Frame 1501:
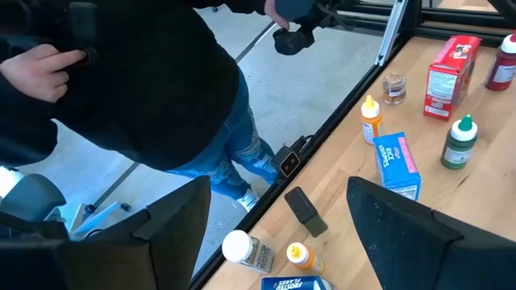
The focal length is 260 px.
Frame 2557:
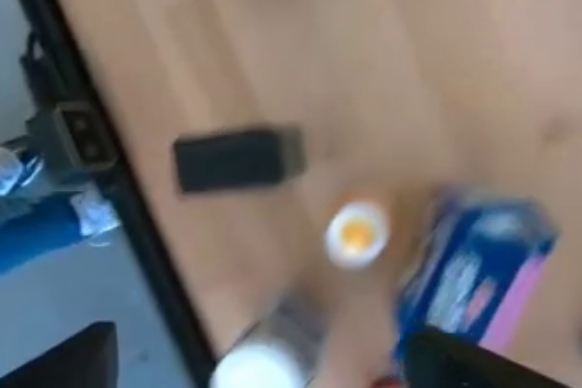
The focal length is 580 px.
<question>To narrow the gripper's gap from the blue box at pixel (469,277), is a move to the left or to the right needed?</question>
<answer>right</answer>
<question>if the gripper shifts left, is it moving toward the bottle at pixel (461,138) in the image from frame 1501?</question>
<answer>no</answer>
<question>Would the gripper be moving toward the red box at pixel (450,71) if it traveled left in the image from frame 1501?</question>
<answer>no</answer>
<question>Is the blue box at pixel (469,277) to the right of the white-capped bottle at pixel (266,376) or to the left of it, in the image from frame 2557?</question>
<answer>right</answer>
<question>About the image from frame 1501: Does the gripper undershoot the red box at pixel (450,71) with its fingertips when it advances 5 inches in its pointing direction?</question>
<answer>yes</answer>
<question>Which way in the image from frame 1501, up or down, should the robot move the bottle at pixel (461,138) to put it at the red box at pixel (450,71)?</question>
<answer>up</answer>
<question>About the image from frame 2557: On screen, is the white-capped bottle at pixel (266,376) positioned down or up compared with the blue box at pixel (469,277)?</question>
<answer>down</answer>
